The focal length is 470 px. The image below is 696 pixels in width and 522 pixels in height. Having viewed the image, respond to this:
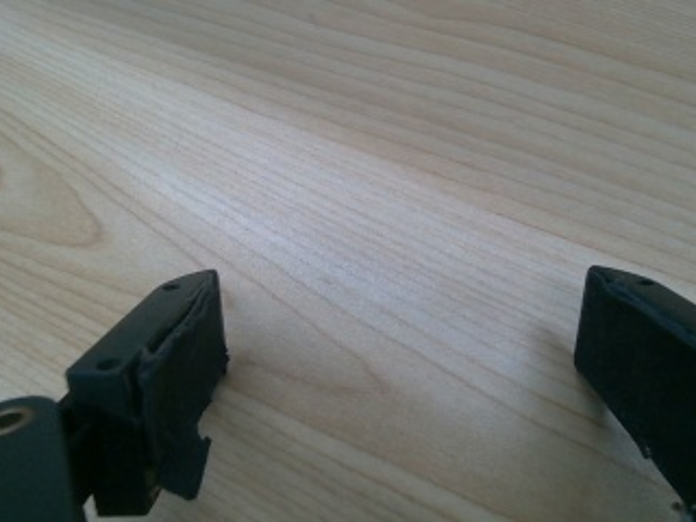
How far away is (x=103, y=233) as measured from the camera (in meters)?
0.12

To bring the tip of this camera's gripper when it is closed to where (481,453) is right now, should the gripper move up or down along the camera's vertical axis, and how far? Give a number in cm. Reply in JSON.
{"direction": "down", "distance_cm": 3.2}

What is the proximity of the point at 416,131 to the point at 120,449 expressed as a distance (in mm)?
108

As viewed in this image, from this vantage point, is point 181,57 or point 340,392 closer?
point 340,392

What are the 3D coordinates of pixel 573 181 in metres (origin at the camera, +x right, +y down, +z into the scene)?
(0.060, -0.021, 0.124)

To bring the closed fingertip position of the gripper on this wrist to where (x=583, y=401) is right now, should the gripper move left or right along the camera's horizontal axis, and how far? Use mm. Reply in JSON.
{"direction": "right", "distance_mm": 37}

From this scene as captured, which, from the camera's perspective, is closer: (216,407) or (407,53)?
(216,407)

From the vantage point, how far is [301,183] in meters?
0.13

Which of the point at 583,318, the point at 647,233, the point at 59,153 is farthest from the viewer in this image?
the point at 59,153

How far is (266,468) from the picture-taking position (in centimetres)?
9.5

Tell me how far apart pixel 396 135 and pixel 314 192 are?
0.098ft

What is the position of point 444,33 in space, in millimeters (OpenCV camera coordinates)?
(32, -75, 155)

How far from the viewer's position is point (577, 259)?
0.372ft

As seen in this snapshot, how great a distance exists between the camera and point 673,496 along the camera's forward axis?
0.251ft

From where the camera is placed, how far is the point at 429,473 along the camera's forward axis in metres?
0.09

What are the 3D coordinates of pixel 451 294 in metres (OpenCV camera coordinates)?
(0.024, 0.008, 0.111)

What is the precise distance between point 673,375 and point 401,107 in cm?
10.2

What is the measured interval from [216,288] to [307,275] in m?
0.03

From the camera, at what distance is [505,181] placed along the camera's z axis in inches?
4.94

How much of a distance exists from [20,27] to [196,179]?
0.326 feet

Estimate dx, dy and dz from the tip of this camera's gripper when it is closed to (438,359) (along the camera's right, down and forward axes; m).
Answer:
(0.008, 0.015, -0.009)

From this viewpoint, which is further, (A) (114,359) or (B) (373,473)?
(B) (373,473)

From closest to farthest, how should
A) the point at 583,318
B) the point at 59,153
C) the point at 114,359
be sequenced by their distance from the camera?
the point at 114,359 < the point at 583,318 < the point at 59,153

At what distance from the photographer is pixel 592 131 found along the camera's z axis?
5.22 inches

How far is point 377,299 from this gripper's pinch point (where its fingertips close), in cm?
0.6

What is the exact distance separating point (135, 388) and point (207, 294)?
23 millimetres

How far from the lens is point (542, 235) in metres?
0.12
